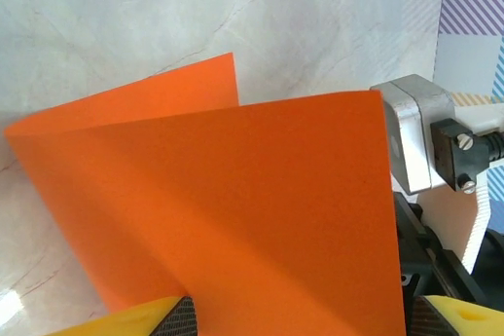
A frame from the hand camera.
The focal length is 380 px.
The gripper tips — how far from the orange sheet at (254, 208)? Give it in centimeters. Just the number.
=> 3.3
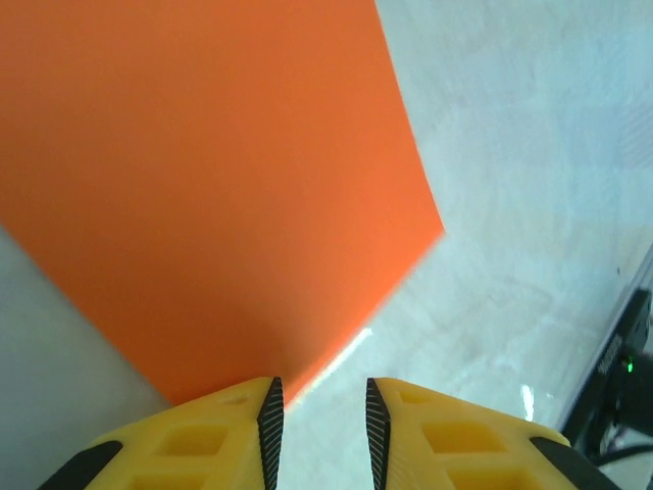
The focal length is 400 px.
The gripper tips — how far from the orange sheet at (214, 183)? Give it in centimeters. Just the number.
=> 5.4
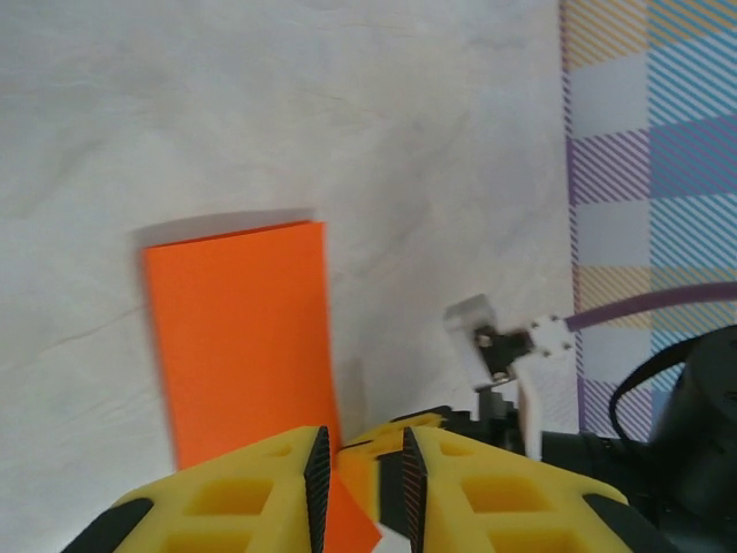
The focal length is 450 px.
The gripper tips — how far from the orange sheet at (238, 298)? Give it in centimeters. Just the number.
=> 13.2
